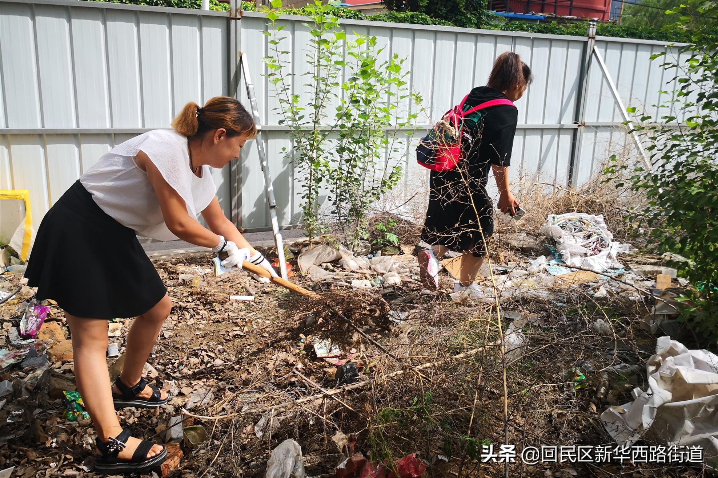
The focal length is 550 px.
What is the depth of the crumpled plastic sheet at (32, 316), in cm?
346.7
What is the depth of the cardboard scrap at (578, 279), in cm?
437.5
